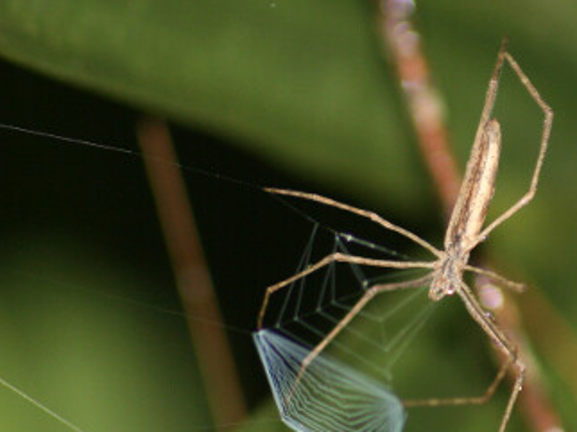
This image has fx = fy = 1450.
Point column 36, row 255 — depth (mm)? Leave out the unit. 187
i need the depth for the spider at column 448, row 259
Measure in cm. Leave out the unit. 20.2
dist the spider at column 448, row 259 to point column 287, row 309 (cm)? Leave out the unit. 2.3
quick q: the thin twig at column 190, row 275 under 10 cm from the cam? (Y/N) N
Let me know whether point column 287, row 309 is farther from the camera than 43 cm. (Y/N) N
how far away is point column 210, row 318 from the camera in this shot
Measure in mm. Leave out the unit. 195
